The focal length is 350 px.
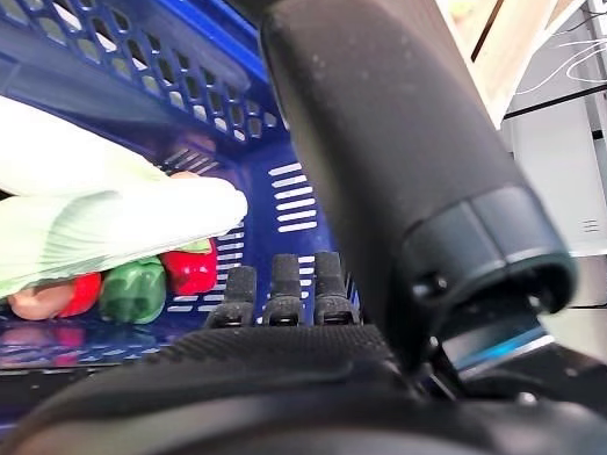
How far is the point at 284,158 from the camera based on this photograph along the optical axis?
0.413 metres

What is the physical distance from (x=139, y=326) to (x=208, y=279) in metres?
0.083

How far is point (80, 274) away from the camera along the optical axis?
11.70 inches

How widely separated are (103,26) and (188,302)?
276 mm

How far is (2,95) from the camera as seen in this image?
31.8 centimetres

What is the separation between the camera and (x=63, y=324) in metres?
0.336

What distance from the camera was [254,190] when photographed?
1.432 feet

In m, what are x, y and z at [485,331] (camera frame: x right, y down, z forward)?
(0.030, 0.017, 0.056)

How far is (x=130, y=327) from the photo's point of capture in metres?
0.353

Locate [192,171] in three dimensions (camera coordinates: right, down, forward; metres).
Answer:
(-0.142, -0.072, 0.457)

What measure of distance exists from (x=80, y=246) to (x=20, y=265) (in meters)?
0.039

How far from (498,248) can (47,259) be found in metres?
0.315

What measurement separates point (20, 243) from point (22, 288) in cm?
3.7

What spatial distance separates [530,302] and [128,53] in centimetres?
34.2

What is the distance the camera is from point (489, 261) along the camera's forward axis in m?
0.050

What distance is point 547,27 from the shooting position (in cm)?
39.0

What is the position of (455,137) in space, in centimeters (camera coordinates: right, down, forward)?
(2.6, -1.6, 5.9)

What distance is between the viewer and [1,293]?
0.873 ft
